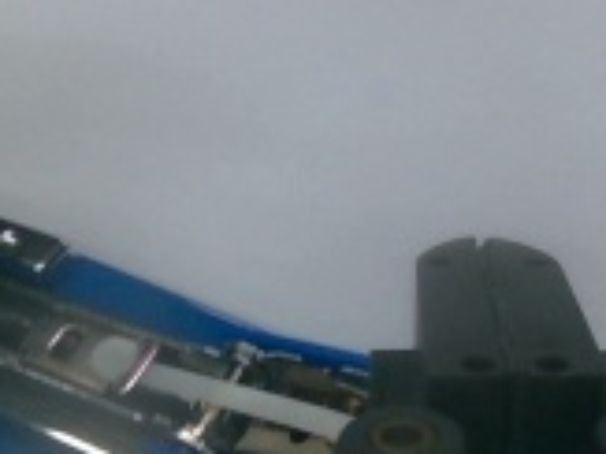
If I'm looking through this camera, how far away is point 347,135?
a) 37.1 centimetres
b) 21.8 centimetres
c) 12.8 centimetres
b
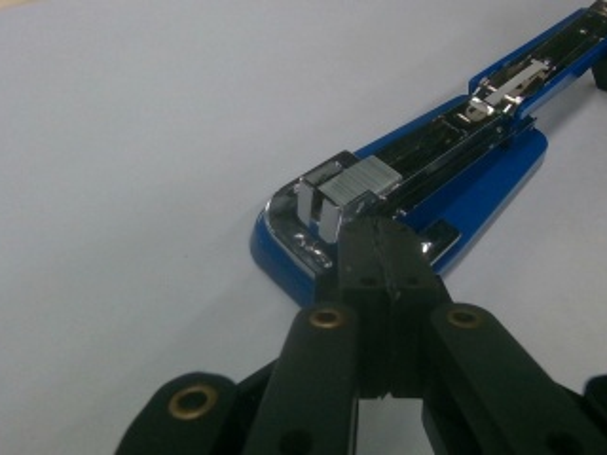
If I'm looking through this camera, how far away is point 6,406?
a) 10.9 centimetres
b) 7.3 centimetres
a
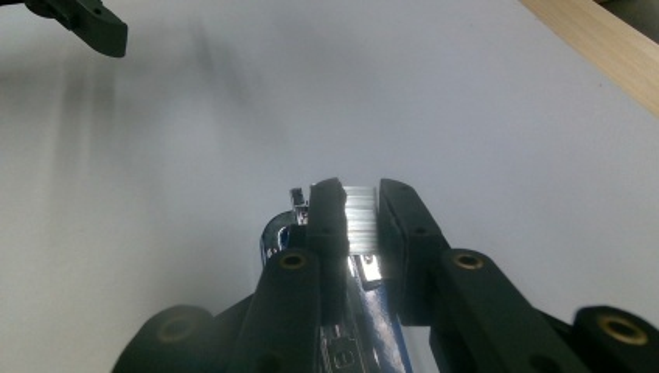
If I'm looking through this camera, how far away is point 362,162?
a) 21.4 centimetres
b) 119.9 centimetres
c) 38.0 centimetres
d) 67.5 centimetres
a
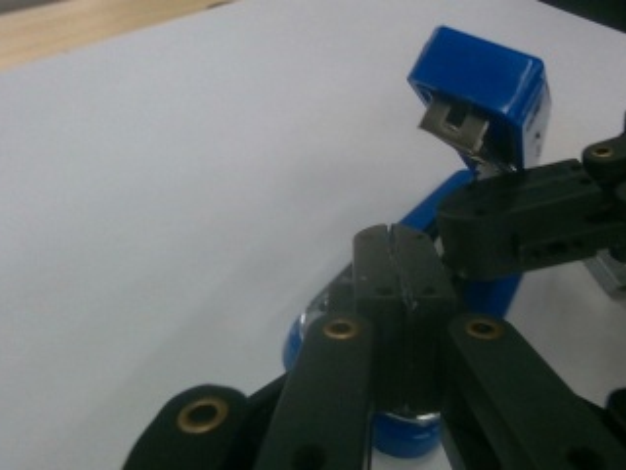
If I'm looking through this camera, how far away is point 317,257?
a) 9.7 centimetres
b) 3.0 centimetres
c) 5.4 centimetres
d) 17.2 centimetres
d
